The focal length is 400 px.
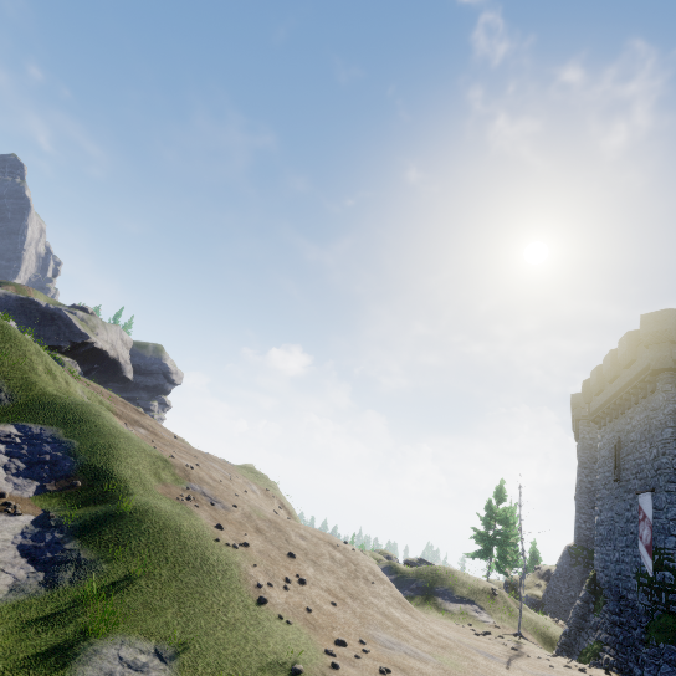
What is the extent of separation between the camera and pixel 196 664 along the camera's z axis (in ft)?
24.7

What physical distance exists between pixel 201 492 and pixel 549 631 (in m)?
25.6

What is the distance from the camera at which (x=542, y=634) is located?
993 inches

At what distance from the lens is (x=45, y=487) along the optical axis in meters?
13.3

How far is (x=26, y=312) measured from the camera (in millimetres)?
56436

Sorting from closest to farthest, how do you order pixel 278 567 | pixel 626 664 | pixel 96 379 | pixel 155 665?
pixel 155 665 < pixel 278 567 < pixel 626 664 < pixel 96 379

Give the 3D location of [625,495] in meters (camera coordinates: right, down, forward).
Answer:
(16.20, 8.95, 22.14)

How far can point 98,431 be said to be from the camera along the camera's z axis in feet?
58.9

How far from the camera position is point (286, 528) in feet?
57.7

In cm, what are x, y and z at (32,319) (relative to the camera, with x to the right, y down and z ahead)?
(-4362, -235, 5661)

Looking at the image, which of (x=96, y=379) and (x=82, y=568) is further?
(x=96, y=379)

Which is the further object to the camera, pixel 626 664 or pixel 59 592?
pixel 626 664

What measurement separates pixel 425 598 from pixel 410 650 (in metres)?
18.8

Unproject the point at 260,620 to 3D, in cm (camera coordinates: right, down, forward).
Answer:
(-196, 712, 960)

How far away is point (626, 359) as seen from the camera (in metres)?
23.2

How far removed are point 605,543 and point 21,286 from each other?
8040cm

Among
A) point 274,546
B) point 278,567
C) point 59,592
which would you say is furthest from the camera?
point 274,546

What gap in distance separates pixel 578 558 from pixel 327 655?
42.7 m

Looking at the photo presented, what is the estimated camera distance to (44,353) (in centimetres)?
2328

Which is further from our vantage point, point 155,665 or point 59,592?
point 59,592

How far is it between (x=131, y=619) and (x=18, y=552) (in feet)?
12.9

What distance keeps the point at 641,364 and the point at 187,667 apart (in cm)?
2489

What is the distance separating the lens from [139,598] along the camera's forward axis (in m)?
9.02
